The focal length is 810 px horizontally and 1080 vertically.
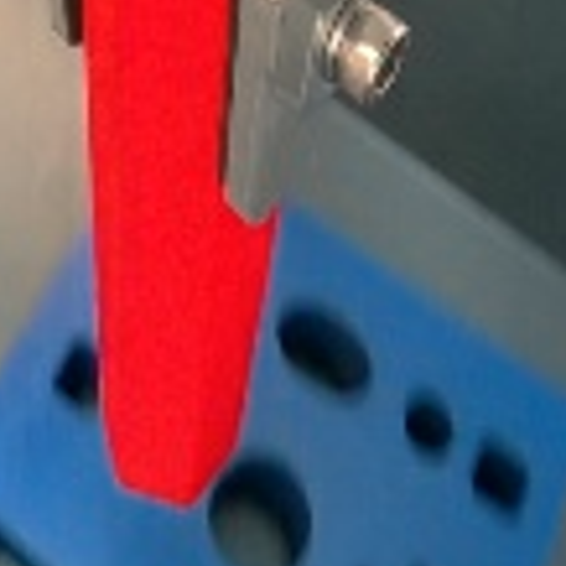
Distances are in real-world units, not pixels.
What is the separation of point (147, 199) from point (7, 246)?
0.298 meters

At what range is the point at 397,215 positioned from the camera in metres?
0.469

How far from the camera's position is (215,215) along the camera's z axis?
0.497 feet

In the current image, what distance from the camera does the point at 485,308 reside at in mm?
456

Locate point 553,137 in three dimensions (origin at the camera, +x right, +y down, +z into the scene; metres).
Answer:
(0.134, -0.056, 0.434)

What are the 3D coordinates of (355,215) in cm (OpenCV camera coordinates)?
(3.9, -2.9, 46.5)

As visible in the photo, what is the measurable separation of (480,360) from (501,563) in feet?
0.223

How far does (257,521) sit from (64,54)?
0.237 metres

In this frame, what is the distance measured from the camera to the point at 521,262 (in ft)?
1.546

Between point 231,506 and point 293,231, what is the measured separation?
0.103m

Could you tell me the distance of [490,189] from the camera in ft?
1.538

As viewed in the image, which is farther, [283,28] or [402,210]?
[402,210]

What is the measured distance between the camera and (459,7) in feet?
1.376

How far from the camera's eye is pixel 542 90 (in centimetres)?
42.2

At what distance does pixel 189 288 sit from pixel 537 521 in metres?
0.245

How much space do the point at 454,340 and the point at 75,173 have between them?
8.33 inches

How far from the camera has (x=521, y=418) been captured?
1.248 ft

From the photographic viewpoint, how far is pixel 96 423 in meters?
0.346

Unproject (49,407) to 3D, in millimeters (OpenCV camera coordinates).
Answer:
(-101, 41, 344)
